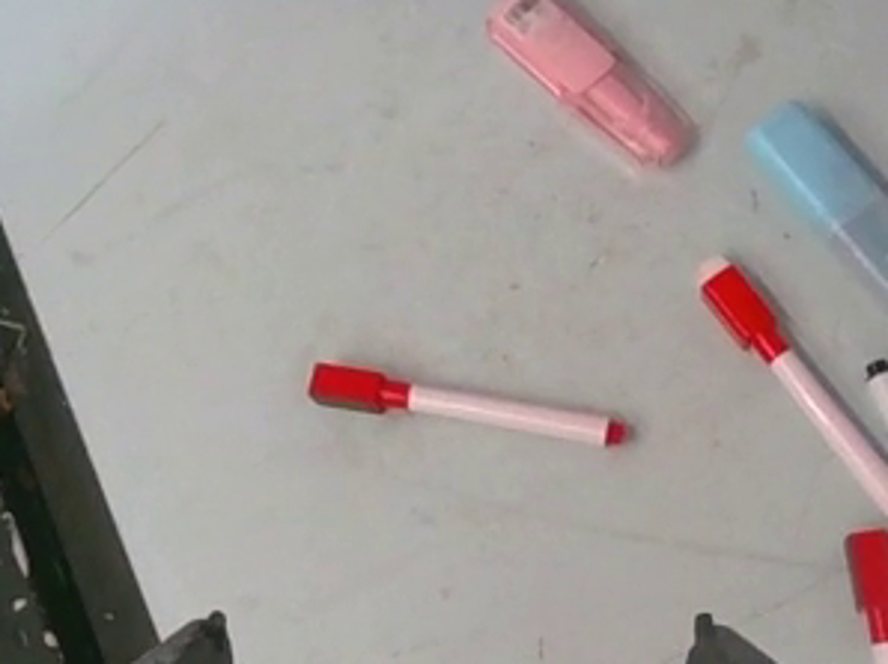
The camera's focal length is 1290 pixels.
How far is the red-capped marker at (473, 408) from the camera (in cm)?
42.5
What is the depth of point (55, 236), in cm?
47.6
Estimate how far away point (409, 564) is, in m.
0.421
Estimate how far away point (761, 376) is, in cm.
41.3
